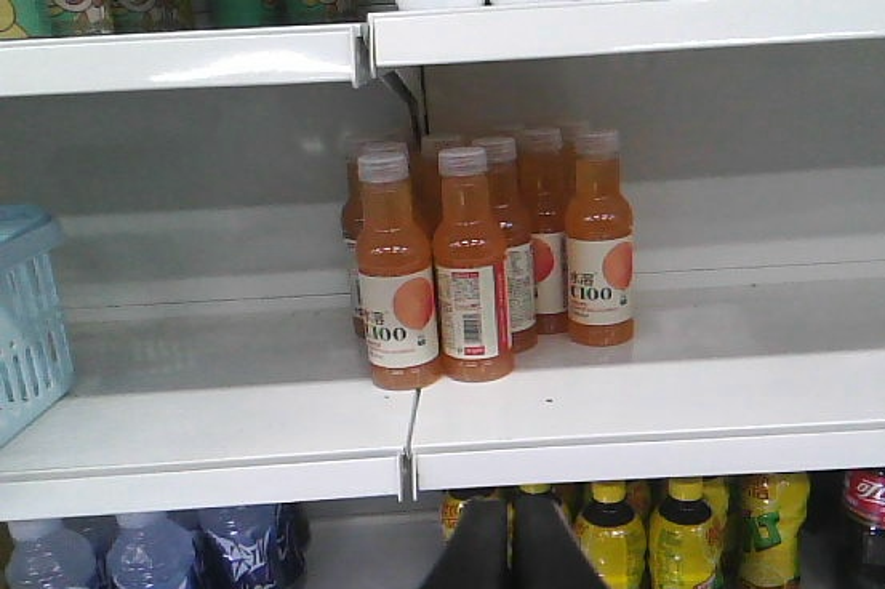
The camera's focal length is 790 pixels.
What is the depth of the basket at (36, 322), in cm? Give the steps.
Real size ≈ 17.6 cm
Endpoints: (36, 208), (36, 416)
Size in pixels = 416 - 208 = 208 px
Depth = focal length * real size / size in pixels = 790 * 17.6 / 208 = 66.8 cm
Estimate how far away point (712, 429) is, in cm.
60.2
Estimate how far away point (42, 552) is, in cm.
69.9
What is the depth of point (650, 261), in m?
0.903
